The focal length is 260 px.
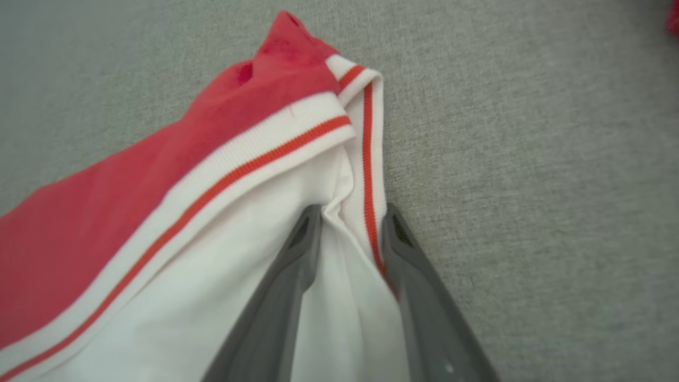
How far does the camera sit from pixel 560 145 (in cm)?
8.4

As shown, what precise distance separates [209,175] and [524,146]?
0.108 metres

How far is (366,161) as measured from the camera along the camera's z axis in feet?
0.329

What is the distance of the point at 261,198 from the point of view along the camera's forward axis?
0.098 m

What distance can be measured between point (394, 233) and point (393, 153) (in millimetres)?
30

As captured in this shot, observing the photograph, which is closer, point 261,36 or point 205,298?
point 205,298

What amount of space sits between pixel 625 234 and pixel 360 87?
0.097 meters

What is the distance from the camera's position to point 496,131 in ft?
0.294

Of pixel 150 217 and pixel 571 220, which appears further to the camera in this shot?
pixel 150 217

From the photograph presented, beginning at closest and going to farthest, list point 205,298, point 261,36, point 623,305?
1. point 623,305
2. point 205,298
3. point 261,36

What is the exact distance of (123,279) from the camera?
0.343 feet

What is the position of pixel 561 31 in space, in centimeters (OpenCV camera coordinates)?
(8.5, -6.2, 9.5)

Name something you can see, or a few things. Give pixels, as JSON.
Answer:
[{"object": "garment", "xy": [132, 213]}]

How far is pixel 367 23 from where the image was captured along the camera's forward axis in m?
0.114

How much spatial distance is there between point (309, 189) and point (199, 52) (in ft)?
0.322

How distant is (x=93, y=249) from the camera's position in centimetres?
11.2

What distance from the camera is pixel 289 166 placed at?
0.290ft

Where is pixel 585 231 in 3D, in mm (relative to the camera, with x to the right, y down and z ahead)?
(75, 12, 77)
